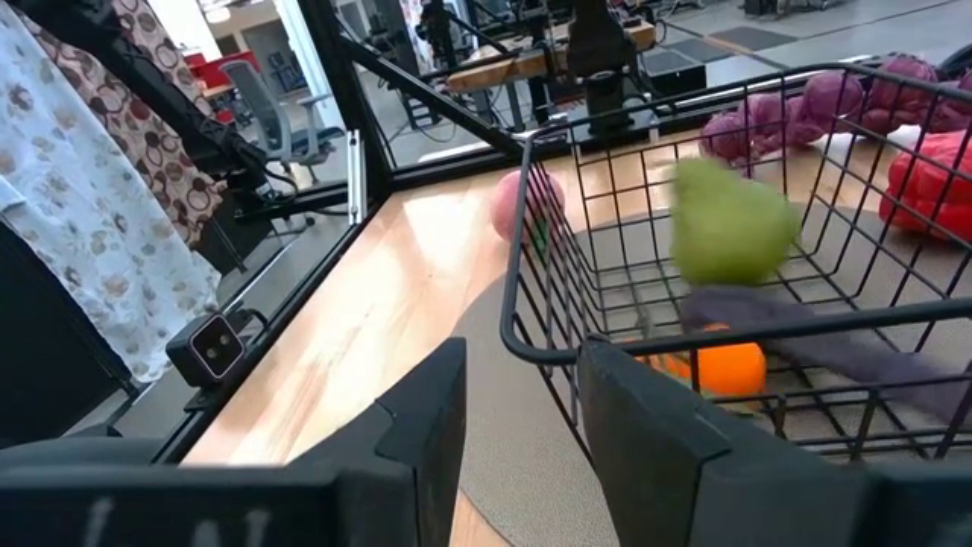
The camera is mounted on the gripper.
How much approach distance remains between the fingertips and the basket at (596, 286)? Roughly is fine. about 28 cm
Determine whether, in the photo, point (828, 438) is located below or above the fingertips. below
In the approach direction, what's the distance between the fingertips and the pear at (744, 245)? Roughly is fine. about 19 cm
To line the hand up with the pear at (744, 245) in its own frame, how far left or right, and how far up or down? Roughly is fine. 15 cm right / 3 cm down
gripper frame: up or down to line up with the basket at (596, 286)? down
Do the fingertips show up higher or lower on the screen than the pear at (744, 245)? lower
